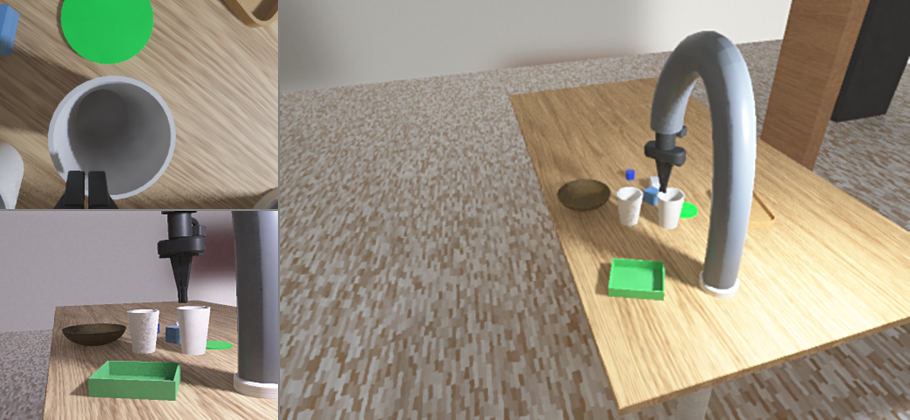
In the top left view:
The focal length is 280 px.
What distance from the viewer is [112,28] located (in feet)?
0.81

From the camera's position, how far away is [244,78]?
0.28m

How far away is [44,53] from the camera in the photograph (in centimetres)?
24.3

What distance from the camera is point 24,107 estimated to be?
0.25m

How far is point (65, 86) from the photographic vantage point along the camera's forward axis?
0.25m

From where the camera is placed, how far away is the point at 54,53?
0.24 m

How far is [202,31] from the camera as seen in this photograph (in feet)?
0.88

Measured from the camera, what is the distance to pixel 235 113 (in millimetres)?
286

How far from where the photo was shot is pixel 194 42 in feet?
0.88
